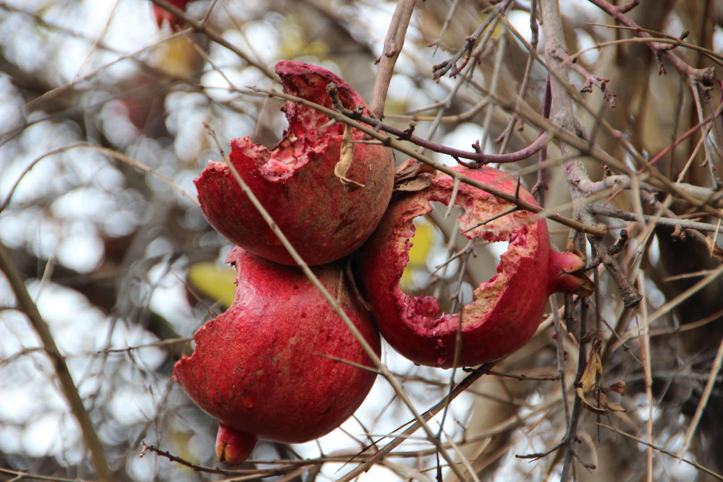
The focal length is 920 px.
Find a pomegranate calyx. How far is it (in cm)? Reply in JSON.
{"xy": [568, 273], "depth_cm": 37.1}
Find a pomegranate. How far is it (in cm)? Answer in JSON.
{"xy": [492, 300], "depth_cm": 36.2}
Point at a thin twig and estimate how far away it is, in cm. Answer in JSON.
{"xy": [445, 168], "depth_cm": 33.3}
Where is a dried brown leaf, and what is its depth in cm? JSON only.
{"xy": [346, 161], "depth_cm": 33.4}
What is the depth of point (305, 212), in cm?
34.6
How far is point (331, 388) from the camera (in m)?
0.36
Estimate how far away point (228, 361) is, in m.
0.36
